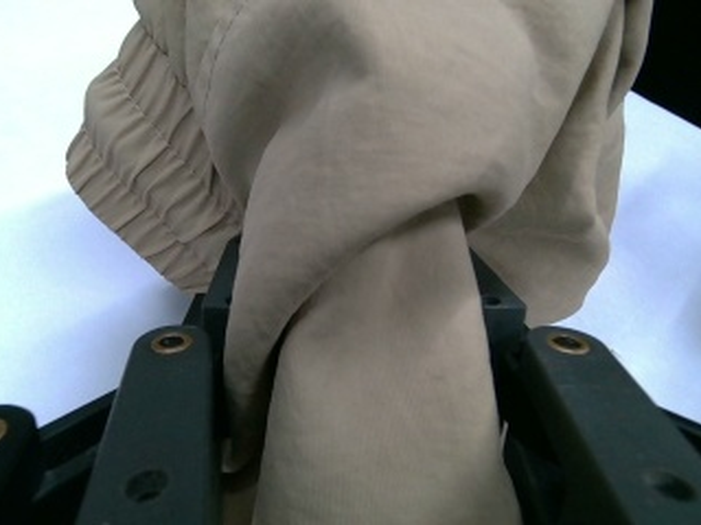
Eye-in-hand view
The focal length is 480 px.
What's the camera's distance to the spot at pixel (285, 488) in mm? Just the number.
61

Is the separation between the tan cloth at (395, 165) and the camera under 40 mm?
No.

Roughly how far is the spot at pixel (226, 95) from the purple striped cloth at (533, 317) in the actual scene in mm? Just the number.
Not in frame.

